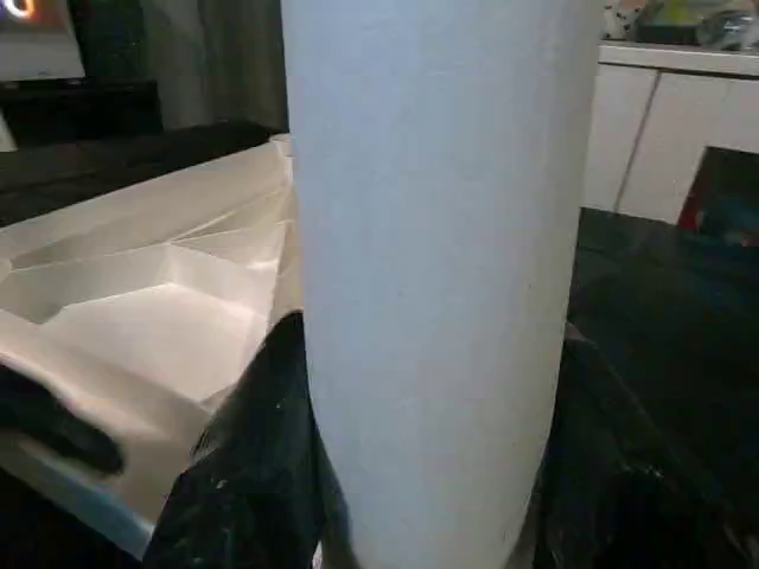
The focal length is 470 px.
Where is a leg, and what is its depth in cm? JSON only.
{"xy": [438, 236], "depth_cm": 5.6}
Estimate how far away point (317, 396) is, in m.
0.073
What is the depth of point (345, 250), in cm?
6.1
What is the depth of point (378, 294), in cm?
6.0
